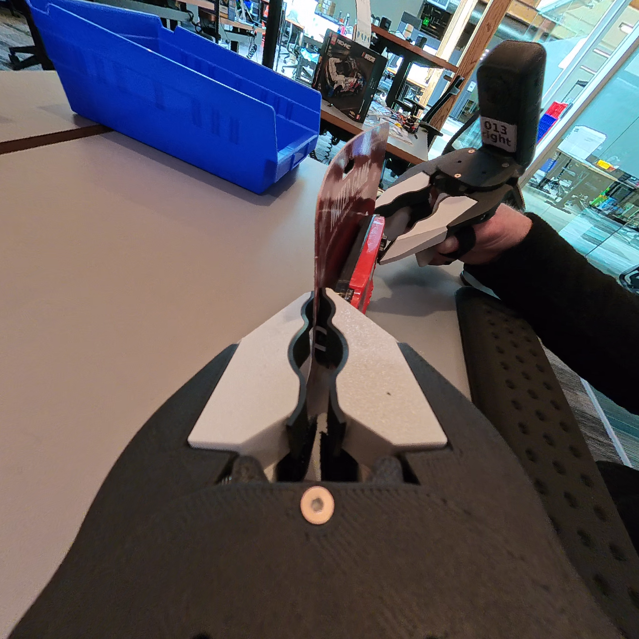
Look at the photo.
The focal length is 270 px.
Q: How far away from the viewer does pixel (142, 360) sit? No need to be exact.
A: 0.18 meters
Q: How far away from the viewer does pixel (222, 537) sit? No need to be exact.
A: 0.05 meters
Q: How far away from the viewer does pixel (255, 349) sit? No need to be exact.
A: 0.09 meters
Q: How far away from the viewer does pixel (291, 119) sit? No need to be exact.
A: 0.46 meters
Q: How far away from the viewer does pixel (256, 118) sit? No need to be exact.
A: 0.29 meters
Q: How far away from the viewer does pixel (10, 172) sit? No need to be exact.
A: 0.25 meters
